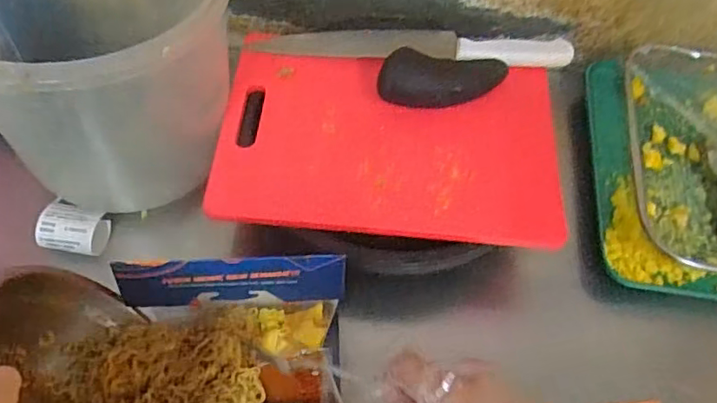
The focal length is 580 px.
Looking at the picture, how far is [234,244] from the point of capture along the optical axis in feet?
2.180

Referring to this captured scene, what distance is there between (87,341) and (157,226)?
19.6 centimetres

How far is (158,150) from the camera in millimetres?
592

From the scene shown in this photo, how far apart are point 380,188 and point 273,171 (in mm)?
108

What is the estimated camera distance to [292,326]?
1.711 ft

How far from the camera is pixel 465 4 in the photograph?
2.207ft

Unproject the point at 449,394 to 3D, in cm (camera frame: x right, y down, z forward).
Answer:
(5.1, 10.9, 32.7)

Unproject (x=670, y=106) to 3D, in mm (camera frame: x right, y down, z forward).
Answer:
(361, -110, 673)

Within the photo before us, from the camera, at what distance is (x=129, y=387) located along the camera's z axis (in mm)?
448

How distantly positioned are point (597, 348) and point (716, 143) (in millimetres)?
266

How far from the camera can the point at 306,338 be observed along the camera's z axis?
0.517 m

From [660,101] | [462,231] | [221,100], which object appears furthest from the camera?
[660,101]

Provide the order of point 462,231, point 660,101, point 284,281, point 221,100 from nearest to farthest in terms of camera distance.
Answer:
1. point 284,281
2. point 462,231
3. point 221,100
4. point 660,101

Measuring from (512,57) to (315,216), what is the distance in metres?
0.282

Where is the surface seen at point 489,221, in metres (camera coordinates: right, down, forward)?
(0.121, 0.018, 0.537)

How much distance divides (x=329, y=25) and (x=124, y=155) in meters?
0.289

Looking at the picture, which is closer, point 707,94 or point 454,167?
point 454,167

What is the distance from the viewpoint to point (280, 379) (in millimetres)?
504

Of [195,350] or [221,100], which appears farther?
[221,100]

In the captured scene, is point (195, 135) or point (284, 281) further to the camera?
point (195, 135)

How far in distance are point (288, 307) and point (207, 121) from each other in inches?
8.34

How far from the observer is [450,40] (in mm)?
656

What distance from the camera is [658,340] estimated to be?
60.9cm
